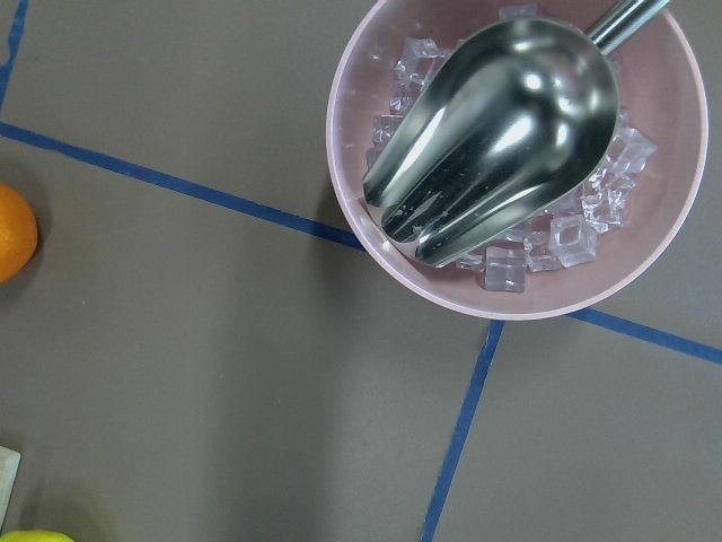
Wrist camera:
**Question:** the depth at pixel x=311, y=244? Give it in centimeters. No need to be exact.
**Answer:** Approximately 38 centimetres

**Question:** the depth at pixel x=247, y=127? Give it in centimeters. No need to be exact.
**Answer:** Approximately 38 centimetres

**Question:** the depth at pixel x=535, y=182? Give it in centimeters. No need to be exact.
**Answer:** Approximately 29 centimetres

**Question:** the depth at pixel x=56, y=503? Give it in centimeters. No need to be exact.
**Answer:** Approximately 39 centimetres

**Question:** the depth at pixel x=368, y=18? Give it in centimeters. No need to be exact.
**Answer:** Approximately 28 centimetres

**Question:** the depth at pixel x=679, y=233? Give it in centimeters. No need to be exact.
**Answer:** Approximately 37 centimetres

